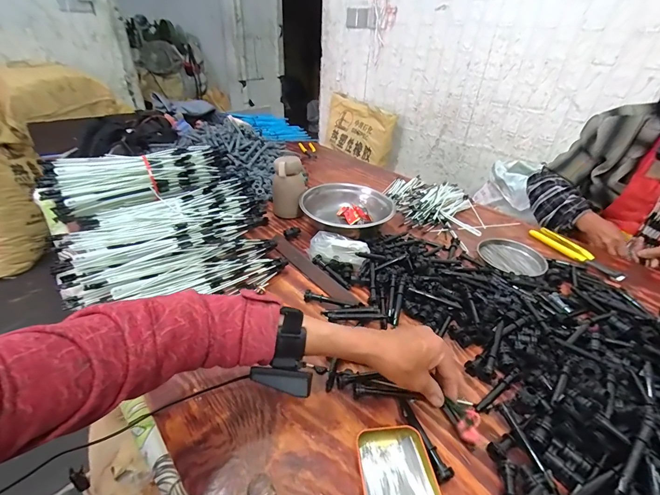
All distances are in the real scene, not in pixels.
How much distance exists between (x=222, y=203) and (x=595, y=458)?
2.305 ft

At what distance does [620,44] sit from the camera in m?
1.268

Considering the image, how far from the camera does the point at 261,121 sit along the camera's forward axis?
161.5cm

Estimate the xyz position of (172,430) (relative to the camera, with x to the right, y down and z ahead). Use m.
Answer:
(-0.190, 0.221, 0.384)

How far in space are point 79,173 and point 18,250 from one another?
2.082 meters

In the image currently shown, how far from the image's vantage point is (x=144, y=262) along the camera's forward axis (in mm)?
544

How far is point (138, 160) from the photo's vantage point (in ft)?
2.127

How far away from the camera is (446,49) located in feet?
5.736

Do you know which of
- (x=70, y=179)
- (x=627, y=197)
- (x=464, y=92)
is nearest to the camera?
(x=70, y=179)

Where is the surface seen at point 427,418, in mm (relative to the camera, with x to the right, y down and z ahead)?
(123, 216, 403)

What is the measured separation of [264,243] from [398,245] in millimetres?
293

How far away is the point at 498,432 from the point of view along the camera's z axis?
15.56 inches

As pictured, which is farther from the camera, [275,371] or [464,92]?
[464,92]

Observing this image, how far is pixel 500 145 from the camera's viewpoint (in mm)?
1695

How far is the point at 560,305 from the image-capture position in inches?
22.50

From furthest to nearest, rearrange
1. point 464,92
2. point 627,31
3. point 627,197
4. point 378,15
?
point 378,15 > point 464,92 > point 627,31 > point 627,197

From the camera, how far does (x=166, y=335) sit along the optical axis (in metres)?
0.300

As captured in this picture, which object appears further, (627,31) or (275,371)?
(627,31)

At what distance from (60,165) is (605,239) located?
4.196ft

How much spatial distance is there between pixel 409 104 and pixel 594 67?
95.4cm

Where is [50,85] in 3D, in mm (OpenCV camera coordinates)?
(-1835, -1061, 2090)

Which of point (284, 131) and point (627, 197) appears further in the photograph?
point (284, 131)

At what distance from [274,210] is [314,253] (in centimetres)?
25.1
